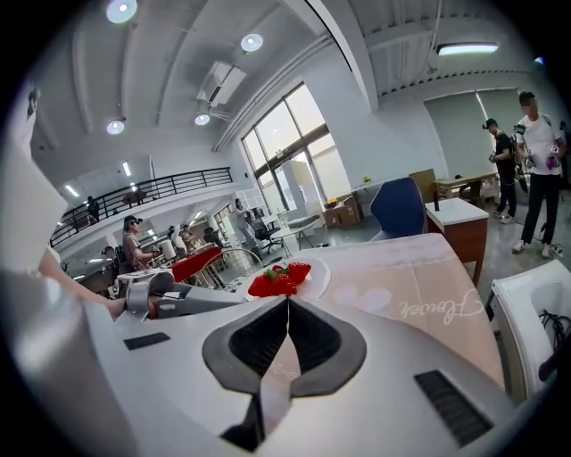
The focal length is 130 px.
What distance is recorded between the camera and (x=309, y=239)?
3209 millimetres

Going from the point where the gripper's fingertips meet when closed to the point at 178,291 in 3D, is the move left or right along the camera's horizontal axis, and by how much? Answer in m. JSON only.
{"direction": "left", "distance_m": 0.127}

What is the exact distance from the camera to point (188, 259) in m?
1.512

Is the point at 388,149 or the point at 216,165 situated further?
the point at 216,165

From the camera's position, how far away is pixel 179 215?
4.575 metres

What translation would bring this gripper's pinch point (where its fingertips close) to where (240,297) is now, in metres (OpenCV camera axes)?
(-0.050, 0.031, 0.044)

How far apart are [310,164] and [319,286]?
423.2 centimetres

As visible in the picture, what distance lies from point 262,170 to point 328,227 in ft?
10.775

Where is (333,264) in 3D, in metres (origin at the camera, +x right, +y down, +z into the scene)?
(0.165, 0.128, 0.461)

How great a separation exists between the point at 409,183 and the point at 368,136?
105.40 inches

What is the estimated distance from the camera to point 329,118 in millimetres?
2740

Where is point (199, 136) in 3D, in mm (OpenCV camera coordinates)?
(-3785, -4011, 4511)

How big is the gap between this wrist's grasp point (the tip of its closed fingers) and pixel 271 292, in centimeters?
6.2

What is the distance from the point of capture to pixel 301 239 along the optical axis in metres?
3.416

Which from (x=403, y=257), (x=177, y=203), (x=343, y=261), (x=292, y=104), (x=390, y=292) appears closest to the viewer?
(x=390, y=292)

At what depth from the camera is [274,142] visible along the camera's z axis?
421.1cm

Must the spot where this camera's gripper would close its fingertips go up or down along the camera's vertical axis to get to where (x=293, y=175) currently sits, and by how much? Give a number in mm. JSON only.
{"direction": "up", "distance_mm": 1320}

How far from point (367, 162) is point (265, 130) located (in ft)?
12.044

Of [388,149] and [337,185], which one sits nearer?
[388,149]

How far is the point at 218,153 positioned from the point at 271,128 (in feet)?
9.212

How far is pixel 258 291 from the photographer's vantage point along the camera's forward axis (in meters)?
0.167

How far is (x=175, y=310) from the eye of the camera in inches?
4.19

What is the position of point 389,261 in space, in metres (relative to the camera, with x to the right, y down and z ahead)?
(0.302, 0.098, 0.336)

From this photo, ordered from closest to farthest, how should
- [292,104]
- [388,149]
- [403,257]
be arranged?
[403,257], [388,149], [292,104]

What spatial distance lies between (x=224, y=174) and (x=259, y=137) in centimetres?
220.7

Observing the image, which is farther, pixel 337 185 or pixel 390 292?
pixel 337 185

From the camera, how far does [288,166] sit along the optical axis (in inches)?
119.28
